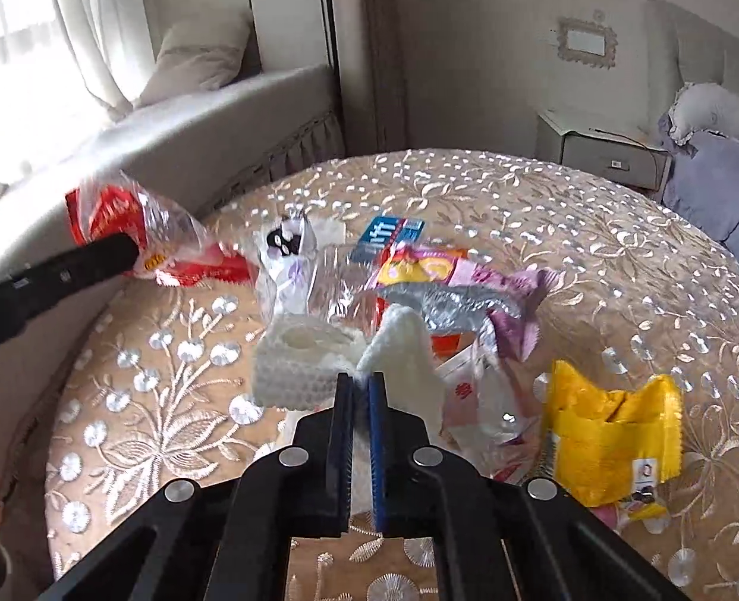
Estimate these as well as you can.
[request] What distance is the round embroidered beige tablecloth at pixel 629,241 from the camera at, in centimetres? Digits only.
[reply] 33.2
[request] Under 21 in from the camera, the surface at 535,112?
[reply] No.
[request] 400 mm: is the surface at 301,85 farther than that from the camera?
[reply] Yes.
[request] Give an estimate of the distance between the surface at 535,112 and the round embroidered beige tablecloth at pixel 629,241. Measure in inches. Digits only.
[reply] 49.1
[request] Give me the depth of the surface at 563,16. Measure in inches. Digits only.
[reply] 37.7
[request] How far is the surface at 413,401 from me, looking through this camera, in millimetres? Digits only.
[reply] 130
